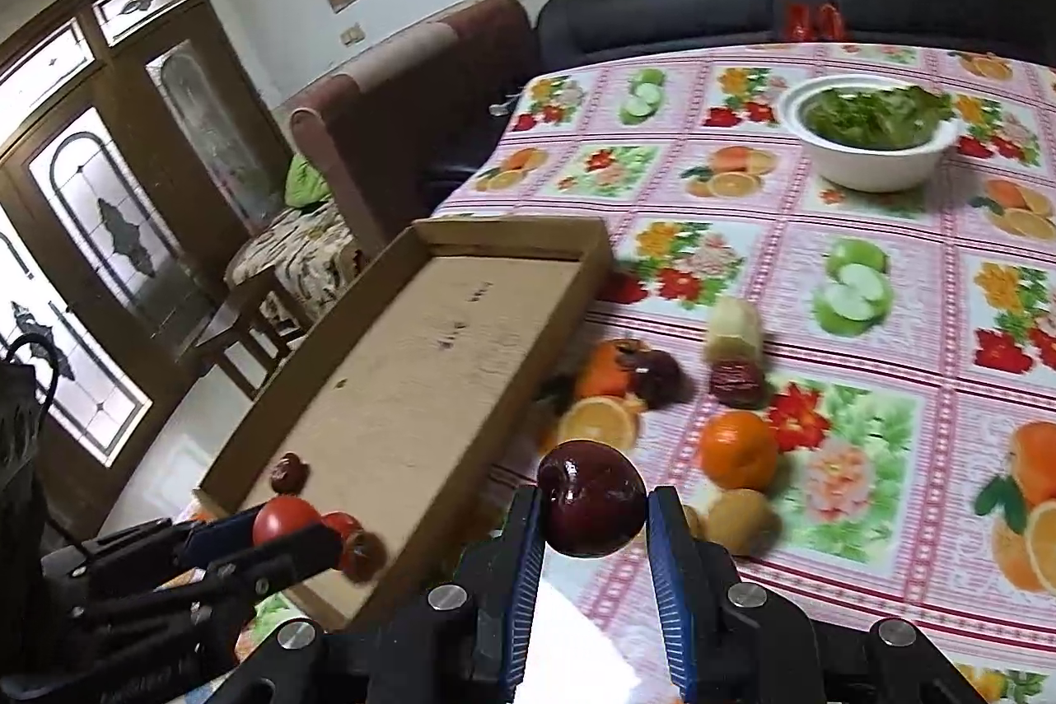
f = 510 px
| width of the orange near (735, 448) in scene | 3 cm |
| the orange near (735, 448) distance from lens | 20 cm |
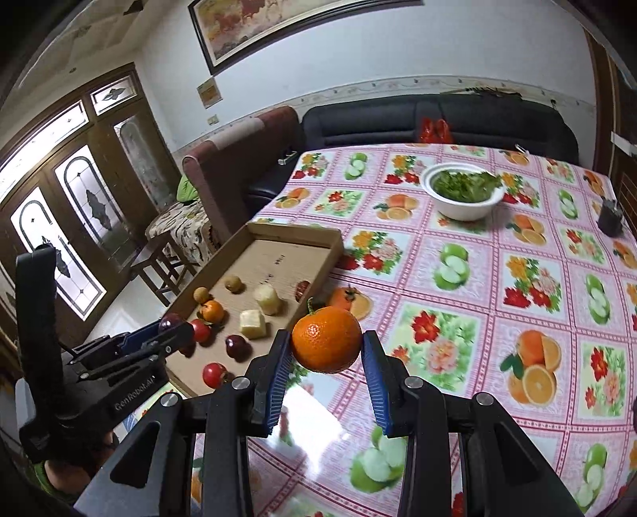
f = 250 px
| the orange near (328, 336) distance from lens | 11 cm |
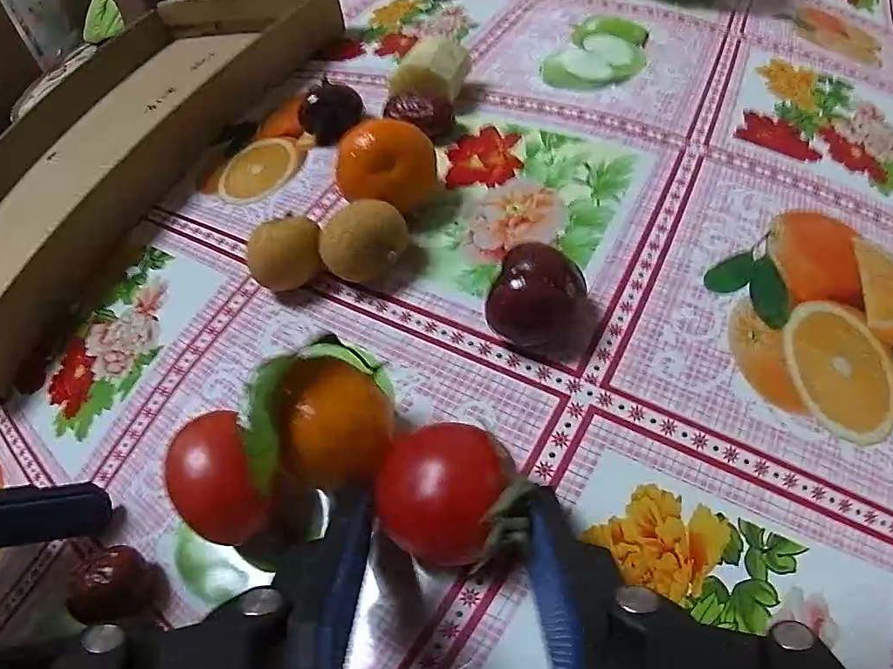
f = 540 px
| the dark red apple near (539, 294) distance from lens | 14 cm |
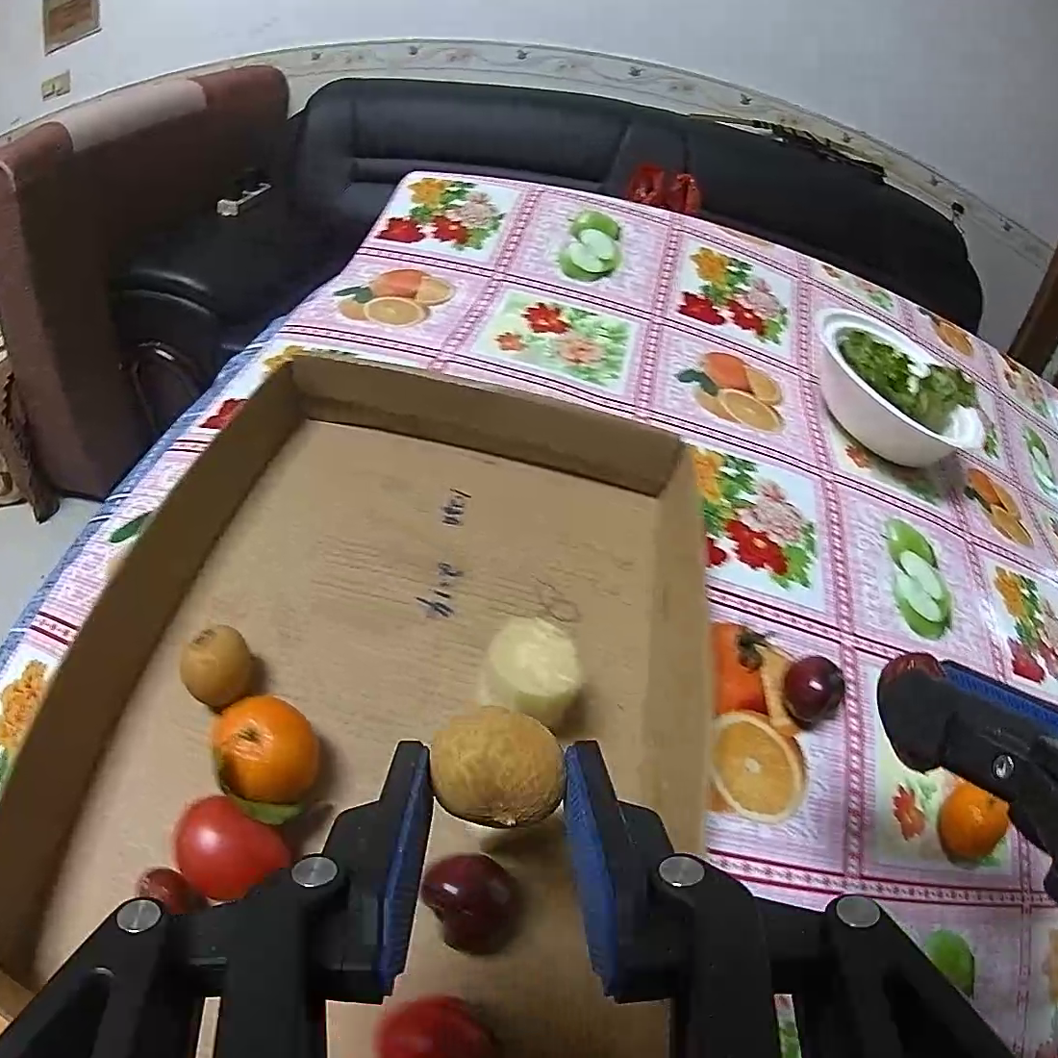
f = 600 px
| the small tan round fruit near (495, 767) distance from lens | 11 cm |
